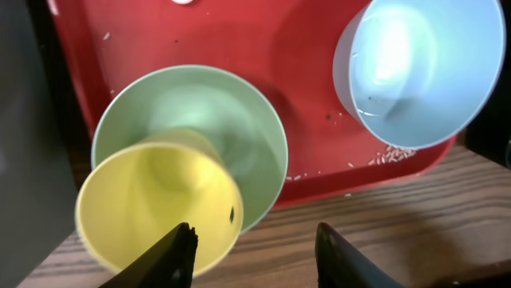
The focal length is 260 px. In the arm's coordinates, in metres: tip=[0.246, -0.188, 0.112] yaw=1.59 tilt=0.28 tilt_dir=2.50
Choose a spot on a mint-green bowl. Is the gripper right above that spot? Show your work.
Mint-green bowl: at (231, 120)
Where the gripper would land: (241, 196)
Offset right in the image ≈ 0.002 m
Offset up in the image ≈ 0.027 m
Image right, in the arm's axes = (cos(yaw), sin(yaw)) = (cos(1.59), sin(1.59)) = (-0.019, 1.000)
Image up, in the arm's axes = (-sin(yaw), cos(yaw)) = (-1.000, -0.019)
Move = offset right · image right + offset up · image up = 0.002 · (-0.019, 1.000) + 0.027 · (-1.000, -0.019) = (-0.027, 0.001) m
Target = tip + move = (0.246, -0.188) + (-0.027, 0.001) = (0.219, -0.187) m
Length of the move = √((-0.027)² + 0.001²) = 0.027 m
Lined up (within 0.02 m)? 0.027 ≥ 0.02, so no
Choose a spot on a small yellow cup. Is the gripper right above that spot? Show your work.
Small yellow cup: at (160, 204)
Where the gripper would land: (241, 196)
Offset right in the image ≈ -0.051 m
Offset up in the image ≈ -0.028 m
Image right, in the arm's axes = (cos(yaw), sin(yaw)) = (cos(1.59), sin(1.59)) = (-0.019, 1.000)
Image up, in the arm's axes = (-sin(yaw), cos(yaw)) = (-1.000, -0.019)
Move = offset right · image right + offset up · image up = -0.051 · (-0.019, 1.000) + (-0.028) · (-1.000, -0.019) = (0.029, -0.050) m
Target = tip + move = (0.246, -0.188) + (0.029, -0.050) = (0.275, -0.238) m
Length of the move = √(0.029² + (-0.050)²) = 0.058 m
Lined up (within 0.02 m)? 0.058 ≥ 0.02, so no
